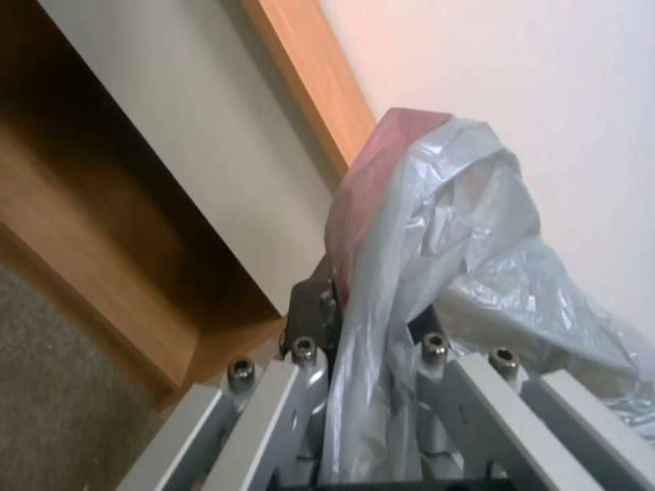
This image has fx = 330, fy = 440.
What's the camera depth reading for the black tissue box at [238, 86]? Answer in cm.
Black tissue box not visible.
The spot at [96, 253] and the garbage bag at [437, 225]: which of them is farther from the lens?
The spot at [96, 253].
